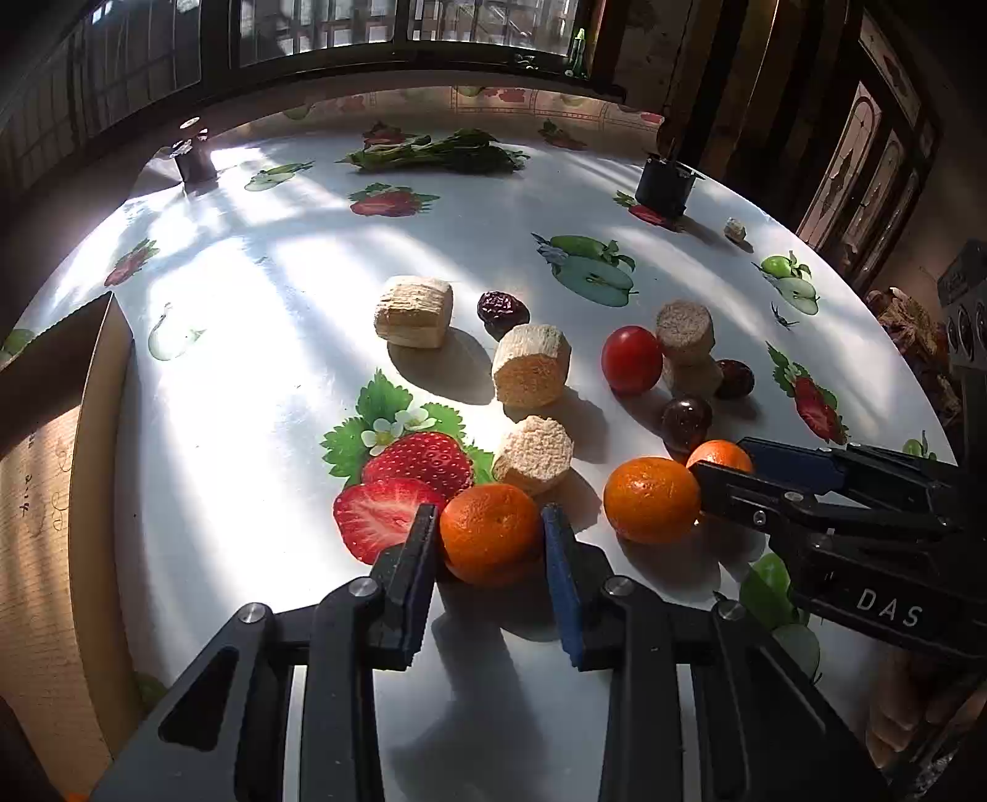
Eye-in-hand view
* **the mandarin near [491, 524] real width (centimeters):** 3.0
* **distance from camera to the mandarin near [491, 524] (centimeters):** 10.5
